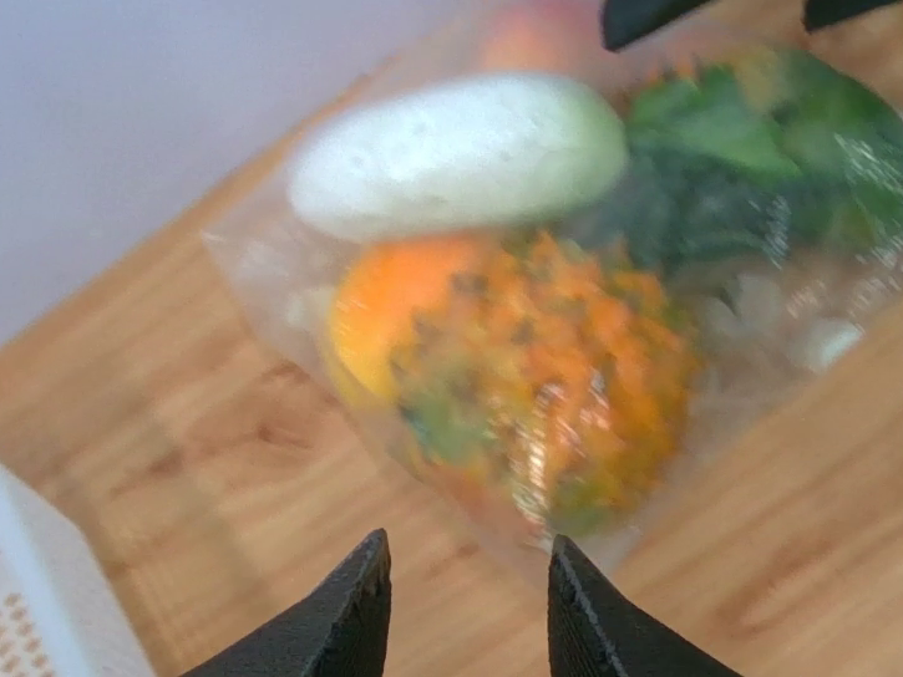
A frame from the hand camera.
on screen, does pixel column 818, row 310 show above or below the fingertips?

above

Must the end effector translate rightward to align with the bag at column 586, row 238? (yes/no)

yes

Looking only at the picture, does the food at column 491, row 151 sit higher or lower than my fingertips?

higher

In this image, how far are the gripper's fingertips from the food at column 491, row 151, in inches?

about 7.1 inches

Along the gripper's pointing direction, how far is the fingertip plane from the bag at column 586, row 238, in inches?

about 6.0 inches

